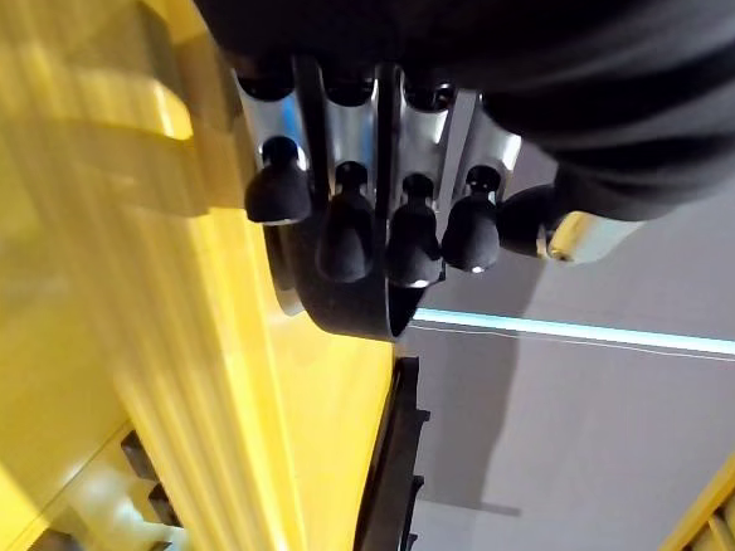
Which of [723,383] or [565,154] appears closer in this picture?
[565,154]

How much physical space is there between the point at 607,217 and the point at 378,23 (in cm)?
6.2

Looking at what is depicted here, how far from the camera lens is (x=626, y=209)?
81 mm

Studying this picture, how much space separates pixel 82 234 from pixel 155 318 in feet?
0.12

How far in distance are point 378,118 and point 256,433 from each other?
0.13 meters

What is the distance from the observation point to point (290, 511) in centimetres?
19.2

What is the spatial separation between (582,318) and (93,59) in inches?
37.54

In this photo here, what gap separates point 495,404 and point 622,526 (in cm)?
57.3

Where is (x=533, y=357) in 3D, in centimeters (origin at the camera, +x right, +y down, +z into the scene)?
(40.2, 20.0, 93.3)

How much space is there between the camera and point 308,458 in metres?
0.20

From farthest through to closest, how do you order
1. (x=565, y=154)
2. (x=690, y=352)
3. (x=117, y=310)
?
(x=690, y=352) > (x=117, y=310) > (x=565, y=154)

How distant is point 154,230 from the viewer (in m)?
0.12

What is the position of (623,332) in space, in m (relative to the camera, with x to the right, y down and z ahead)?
(0.575, 0.129, 0.859)

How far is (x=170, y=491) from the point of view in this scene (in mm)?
201

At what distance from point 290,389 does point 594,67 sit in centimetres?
15.7

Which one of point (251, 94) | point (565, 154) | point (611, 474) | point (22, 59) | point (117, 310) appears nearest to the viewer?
point (565, 154)

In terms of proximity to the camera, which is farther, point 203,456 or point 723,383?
point 723,383

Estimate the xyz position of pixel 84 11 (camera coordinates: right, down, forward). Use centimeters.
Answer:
(-7.4, -6.9, 10.9)

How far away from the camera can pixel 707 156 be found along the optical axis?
60 mm

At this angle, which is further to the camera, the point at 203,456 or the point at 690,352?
the point at 690,352

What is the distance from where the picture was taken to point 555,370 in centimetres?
93.4

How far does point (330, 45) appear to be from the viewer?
0.231 ft

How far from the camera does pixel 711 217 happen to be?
0.72 metres
